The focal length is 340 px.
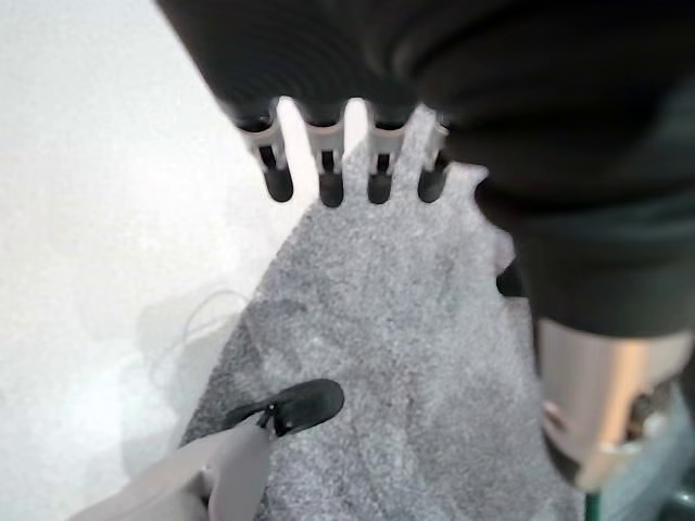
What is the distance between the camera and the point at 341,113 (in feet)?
0.297

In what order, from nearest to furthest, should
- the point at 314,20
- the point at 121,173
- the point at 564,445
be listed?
the point at 314,20
the point at 564,445
the point at 121,173

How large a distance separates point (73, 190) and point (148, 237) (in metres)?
0.158

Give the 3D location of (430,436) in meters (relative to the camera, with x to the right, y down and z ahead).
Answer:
(0.132, 0.275, 0.590)

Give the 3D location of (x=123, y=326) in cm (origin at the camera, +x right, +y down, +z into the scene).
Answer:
(-38.7, 7.8, 56.5)

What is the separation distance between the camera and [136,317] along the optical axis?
22.44 inches

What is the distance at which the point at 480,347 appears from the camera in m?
0.640

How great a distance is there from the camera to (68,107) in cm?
63.2

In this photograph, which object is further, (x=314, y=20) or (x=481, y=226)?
(x=481, y=226)

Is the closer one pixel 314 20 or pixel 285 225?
pixel 314 20

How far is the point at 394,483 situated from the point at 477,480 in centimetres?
14.8

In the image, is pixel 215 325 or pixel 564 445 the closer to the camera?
pixel 564 445

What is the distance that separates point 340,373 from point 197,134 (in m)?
0.533

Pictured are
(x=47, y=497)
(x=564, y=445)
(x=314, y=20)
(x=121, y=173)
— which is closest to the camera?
(x=314, y=20)

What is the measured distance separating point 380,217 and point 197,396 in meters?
0.457

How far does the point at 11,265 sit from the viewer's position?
0.561 m

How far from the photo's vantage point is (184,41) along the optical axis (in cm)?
6.0

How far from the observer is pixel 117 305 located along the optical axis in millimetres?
570

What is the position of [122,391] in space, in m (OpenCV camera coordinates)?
(-0.375, 0.180, 0.545)

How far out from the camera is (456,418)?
605 mm

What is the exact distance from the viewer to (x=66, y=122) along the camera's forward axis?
0.625 m

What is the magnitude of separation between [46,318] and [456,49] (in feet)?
2.398

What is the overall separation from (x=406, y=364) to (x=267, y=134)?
0.555m
